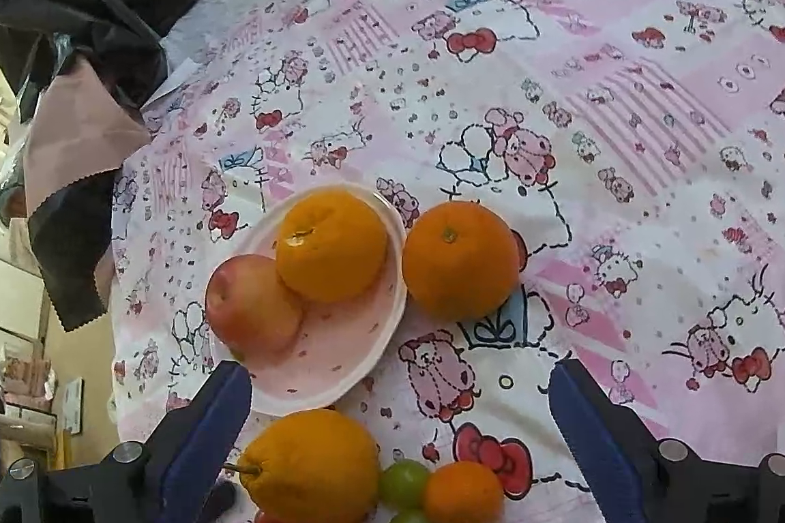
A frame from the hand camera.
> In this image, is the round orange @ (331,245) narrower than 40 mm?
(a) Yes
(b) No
b
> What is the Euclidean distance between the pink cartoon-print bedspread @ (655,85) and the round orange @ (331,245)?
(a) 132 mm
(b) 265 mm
b
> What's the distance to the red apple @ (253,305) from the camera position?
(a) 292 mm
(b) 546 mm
a
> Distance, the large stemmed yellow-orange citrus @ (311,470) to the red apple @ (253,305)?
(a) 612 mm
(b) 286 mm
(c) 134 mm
c
